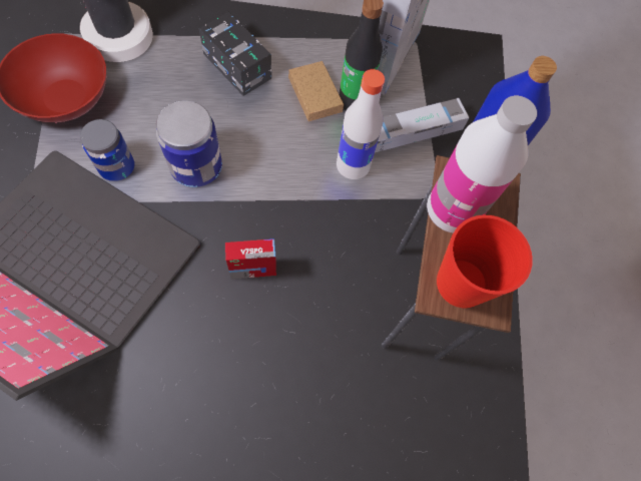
Which is farther out, the cup at pixel column 484, row 262 or the surface at column 113, row 229? Answer in a sentence. -> The surface at column 113, row 229 is farther.
Which is farther out, the surface at column 109, row 331 or the surface at column 545, row 87? Answer in a sentence. -> The surface at column 109, row 331 is farther.
Which is farther out, the surface at column 355, row 8 or the surface at column 131, row 257? Answer in a sentence. -> The surface at column 355, row 8 is farther.
Which is farther out, the surface at column 270, row 271 or the bowl at pixel column 52, row 77? Answer in a sentence. -> The bowl at pixel column 52, row 77 is farther.
How far back from the lens is the bottle at pixel column 362, row 52 in centimeters? Tell me briefly. -> About 85.5 centimeters.
I'm wondering how far the cup at pixel column 484, row 262 is from the bowl at pixel column 52, row 77. Use centimeters. Tell me briefly. -> Estimated: 82.6 centimeters.
